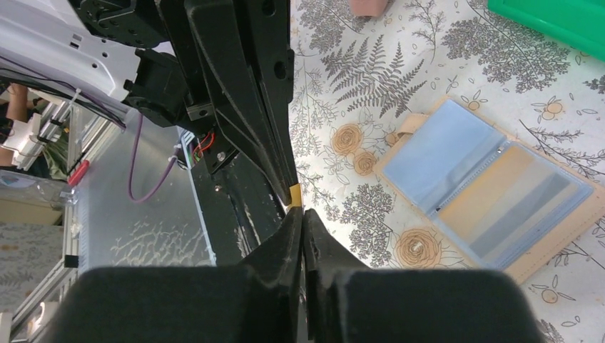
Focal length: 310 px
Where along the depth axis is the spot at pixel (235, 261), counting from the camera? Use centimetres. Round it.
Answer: 40 cm
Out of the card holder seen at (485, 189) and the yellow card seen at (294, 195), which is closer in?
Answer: the yellow card
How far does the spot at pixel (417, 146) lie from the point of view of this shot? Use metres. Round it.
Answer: 0.30 m
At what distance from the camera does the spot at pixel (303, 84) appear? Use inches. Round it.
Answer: 17 in
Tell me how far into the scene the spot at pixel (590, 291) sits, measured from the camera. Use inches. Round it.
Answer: 8 in
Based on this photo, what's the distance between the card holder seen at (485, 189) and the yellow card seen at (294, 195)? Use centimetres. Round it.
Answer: 17 cm
